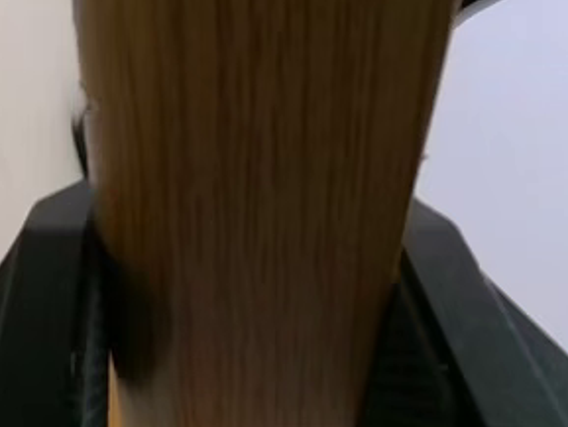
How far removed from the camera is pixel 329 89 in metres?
0.062

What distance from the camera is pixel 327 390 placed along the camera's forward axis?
0.084 meters

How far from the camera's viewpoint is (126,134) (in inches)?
2.48

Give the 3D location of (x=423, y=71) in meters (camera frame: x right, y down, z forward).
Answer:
(0.011, -0.011, 0.062)

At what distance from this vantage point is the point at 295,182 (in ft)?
0.217

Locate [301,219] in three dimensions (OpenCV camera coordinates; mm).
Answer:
(1, 0, 68)

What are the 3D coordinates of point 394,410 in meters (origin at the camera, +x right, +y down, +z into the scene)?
(0.010, 0.018, 0.078)

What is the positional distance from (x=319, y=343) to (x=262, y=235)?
0.049 feet

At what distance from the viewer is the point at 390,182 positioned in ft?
0.220

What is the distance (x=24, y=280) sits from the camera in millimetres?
68

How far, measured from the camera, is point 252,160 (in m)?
0.065

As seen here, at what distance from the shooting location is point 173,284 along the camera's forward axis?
0.073 m

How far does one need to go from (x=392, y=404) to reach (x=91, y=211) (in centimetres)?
3.4

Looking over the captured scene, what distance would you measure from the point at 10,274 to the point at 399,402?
0.037m

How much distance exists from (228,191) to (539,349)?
0.028 meters

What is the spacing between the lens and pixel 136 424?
0.299 feet

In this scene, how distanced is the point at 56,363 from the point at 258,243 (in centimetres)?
2.0
